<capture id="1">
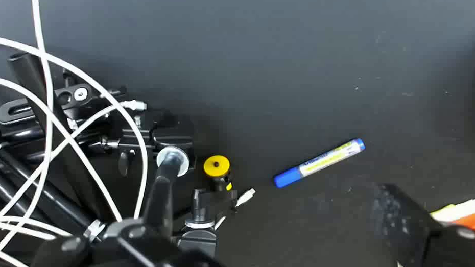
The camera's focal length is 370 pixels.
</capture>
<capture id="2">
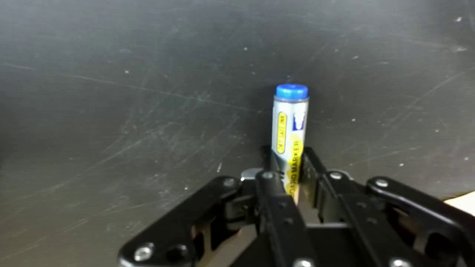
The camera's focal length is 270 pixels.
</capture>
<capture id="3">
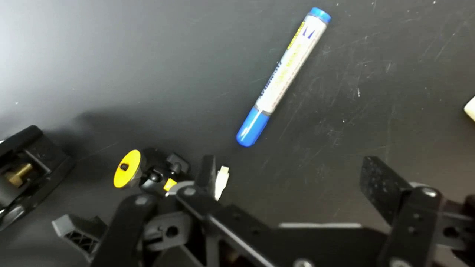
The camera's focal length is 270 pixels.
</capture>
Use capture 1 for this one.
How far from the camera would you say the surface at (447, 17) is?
The camera is 484 millimeters from the surface at (447, 17).

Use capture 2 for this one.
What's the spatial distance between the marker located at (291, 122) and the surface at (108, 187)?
approx 140 millimeters

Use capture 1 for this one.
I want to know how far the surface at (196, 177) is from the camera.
Around 532 millimeters.

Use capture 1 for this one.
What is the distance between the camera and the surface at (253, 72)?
That's 479 millimeters.

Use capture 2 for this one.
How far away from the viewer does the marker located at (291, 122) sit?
Looks like 149 millimeters.

